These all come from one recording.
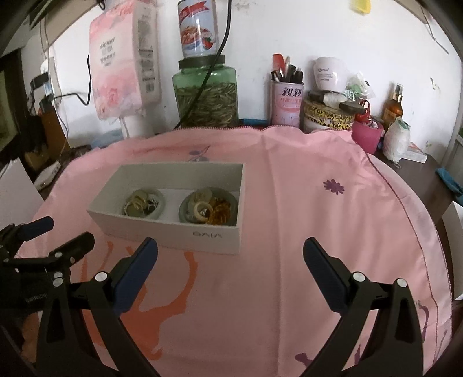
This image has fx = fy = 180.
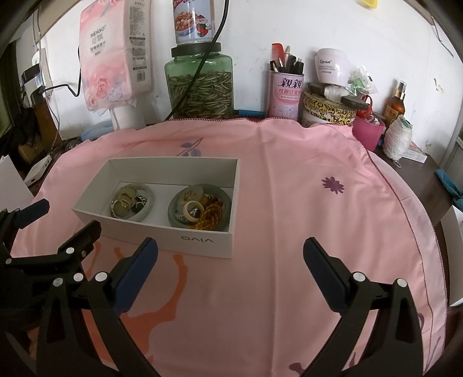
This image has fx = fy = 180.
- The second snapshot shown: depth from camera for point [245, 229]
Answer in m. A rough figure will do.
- about 0.18 m
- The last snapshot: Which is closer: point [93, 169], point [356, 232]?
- point [356, 232]
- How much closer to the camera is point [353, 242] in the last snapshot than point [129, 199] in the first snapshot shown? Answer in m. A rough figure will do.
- 0.06 m
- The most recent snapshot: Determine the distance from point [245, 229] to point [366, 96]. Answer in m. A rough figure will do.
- about 0.36 m
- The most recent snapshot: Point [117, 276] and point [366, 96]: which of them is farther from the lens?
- point [366, 96]
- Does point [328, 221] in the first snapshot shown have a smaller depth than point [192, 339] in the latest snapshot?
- no
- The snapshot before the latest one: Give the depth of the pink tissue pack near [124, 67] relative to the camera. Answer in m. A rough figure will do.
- about 0.22 m
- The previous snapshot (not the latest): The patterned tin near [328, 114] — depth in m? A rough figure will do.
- about 0.25 m
